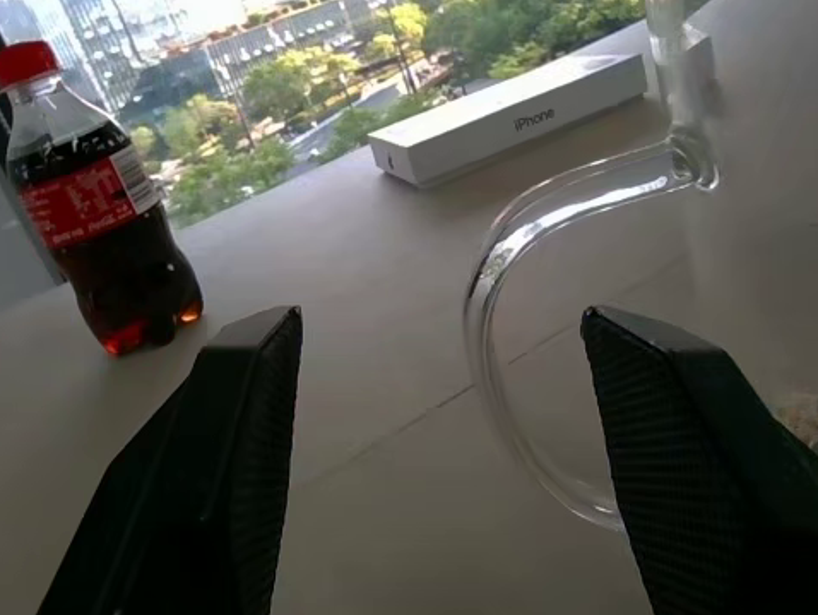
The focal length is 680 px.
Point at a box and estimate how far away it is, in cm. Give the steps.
Position in the image: (426, 149)
Endpoints: (381, 167), (642, 63)
Apparent size = √((642 - 381)² + (167 - 63)²) = 281 px
True size ≈ 20.8 cm
Depth = focal length × true size / apparent size = 680 × 20.8 / 281 = 50.3 cm
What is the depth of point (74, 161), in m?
0.331
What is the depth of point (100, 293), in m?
0.356
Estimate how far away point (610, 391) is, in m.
0.093
